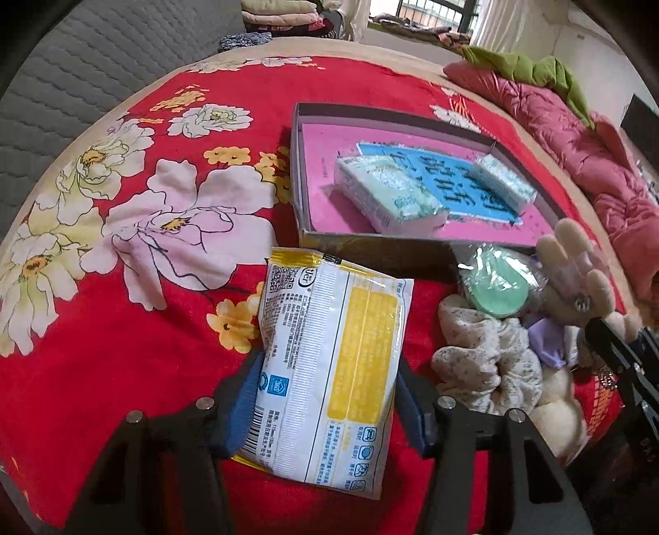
the surface at [368, 457] observed depth: 9 cm
nearer the camera, the surface at [304, 387] or the surface at [224, 217]: the surface at [304, 387]
camera-to-surface at [314, 414] distance: 9 cm
